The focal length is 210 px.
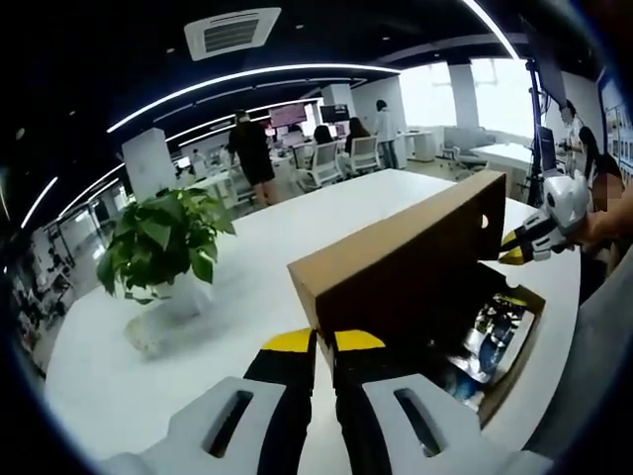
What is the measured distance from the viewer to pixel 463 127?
3388 mm

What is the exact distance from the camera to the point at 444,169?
3583mm

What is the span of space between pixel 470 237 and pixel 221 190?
3369 mm

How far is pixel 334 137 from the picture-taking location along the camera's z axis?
3.73 metres

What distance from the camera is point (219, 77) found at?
268.9 cm

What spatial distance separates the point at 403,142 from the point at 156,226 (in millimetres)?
4394

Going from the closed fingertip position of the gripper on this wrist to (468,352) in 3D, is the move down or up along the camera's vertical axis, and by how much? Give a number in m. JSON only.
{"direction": "down", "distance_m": 0.099}

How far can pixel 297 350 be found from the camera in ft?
0.27

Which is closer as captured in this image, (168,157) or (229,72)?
(229,72)

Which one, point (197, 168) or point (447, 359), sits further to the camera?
point (197, 168)

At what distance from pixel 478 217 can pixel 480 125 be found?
5.03 meters

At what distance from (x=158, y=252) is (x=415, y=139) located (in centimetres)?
511.0

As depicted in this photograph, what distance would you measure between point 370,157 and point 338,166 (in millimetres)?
575

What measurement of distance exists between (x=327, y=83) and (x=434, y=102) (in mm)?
3397

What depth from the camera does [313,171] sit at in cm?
265.2

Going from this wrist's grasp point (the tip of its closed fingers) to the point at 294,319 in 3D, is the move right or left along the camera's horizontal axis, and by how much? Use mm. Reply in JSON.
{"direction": "left", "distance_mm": 56}

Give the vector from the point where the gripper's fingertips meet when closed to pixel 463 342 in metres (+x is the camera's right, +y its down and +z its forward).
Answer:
(0.187, 0.091, 0.080)

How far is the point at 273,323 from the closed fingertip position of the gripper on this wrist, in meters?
0.30

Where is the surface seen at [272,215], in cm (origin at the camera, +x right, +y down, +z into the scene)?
(-22.8, -9.1, 90.3)

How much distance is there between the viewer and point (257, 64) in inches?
115.55

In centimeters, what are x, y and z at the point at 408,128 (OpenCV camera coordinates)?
(234.6, -297.7, 489.9)

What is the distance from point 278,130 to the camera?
3226 mm

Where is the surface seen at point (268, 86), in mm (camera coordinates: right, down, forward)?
(-1518, -4075, 4509)

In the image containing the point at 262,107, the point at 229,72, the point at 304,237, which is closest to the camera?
the point at 304,237

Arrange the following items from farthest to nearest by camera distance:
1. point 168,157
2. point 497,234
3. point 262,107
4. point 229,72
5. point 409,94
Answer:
point 262,107
point 409,94
point 168,157
point 229,72
point 497,234

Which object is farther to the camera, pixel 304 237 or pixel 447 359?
pixel 304 237

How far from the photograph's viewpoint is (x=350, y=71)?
4623mm
